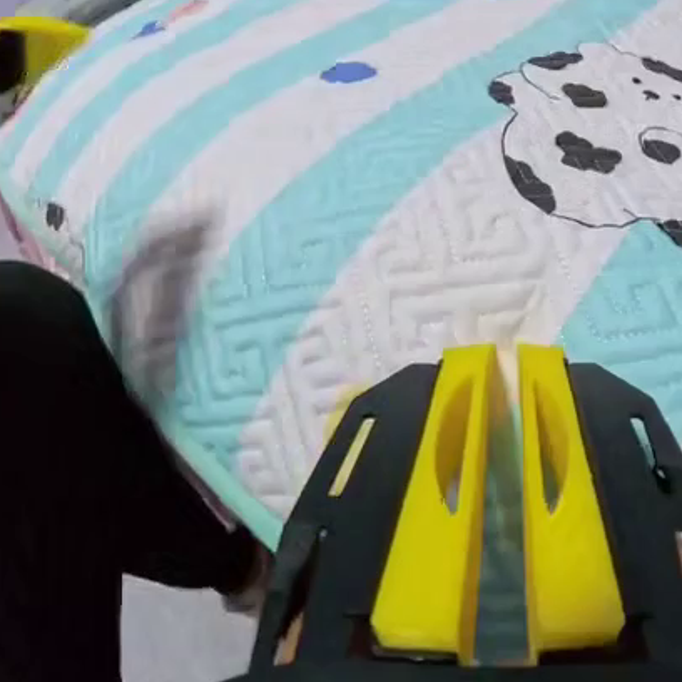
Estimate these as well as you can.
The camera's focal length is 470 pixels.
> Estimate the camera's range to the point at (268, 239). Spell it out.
Two hundred nineteen millimetres.
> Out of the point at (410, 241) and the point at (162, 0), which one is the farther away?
The point at (162, 0).
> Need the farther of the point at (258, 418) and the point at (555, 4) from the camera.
The point at (555, 4).
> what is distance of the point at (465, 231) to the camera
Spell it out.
One hundred ninety millimetres.
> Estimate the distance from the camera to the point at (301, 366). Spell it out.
One hundred eighty-two millimetres.
